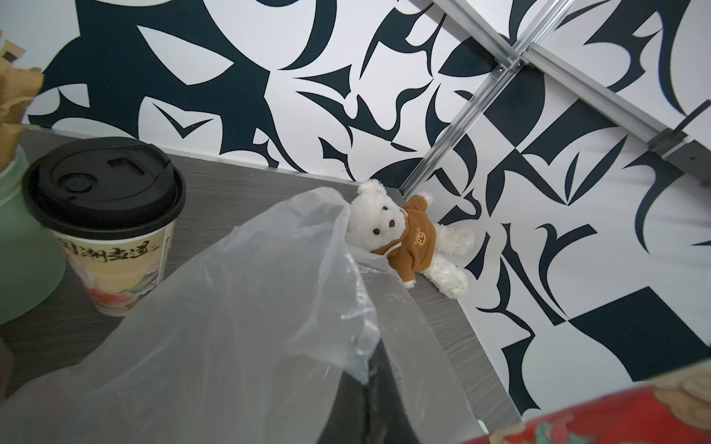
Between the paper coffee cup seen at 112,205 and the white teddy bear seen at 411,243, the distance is 44cm.
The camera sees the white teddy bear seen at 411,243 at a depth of 51cm.
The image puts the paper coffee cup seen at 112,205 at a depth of 17cm.
